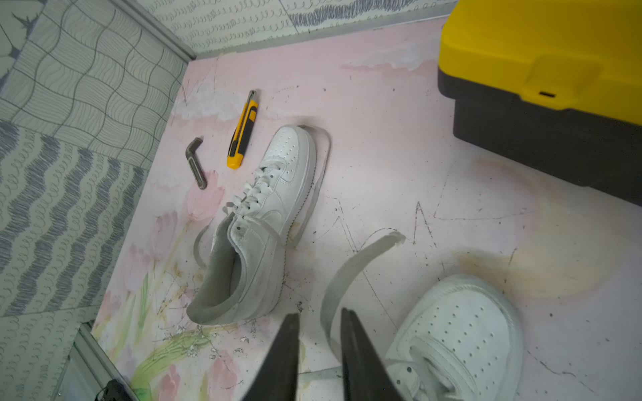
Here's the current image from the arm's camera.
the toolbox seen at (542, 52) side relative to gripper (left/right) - right
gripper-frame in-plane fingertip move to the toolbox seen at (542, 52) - right 12.6 cm, up 9.9 cm
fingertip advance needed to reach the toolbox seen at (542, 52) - 8.6 cm
